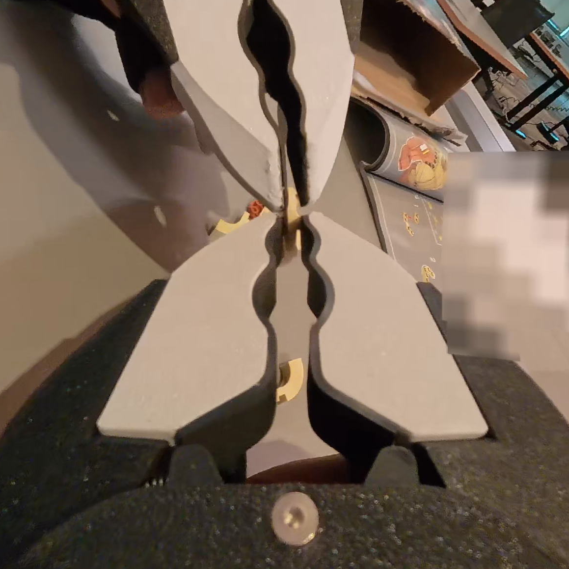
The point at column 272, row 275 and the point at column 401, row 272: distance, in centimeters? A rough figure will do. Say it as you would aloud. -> three centimetres
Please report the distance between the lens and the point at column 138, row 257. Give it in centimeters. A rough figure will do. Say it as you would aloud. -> eighteen centimetres
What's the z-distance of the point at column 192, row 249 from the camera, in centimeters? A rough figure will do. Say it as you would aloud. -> twenty centimetres
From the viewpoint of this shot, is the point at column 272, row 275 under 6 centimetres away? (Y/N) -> N
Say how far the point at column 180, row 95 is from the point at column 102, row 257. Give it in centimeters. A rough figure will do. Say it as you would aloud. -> eight centimetres
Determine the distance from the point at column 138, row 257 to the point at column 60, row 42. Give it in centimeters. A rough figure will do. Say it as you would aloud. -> fourteen centimetres
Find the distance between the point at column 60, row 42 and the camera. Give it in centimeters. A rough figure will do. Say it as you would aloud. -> twenty-one centimetres
